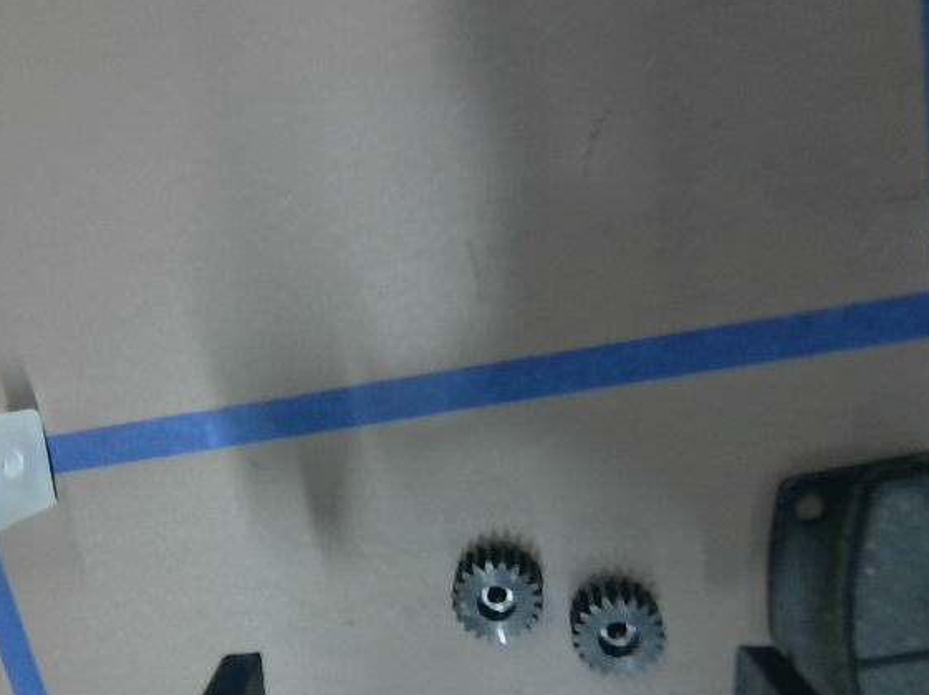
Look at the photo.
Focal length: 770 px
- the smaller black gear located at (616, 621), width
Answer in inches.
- Just about 0.9 in.
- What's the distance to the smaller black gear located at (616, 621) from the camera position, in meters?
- The smaller black gear located at (616, 621) sits about 0.200 m away.
